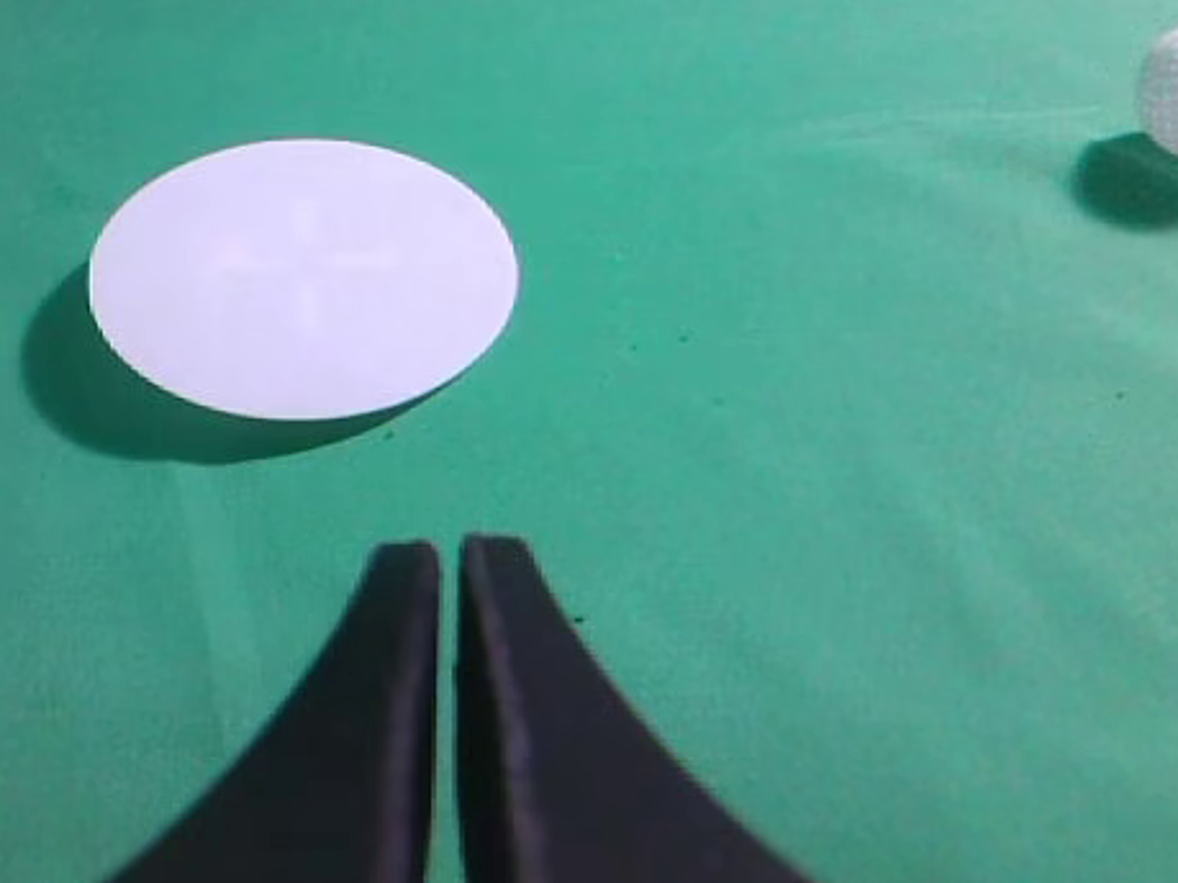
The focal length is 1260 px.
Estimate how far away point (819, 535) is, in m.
0.253
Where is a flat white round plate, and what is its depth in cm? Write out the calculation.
Position in the image: (306, 281)
Edge pixels: (88, 279), (519, 279)
Apparent size = 519 − 88 = 431 px
Physical size ≈ 11.0 cm
Depth = focal length × physical size / apparent size = 1260 × 11.0 / 431 = 32.2 cm
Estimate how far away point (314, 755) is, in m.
0.080
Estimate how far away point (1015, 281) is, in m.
0.302
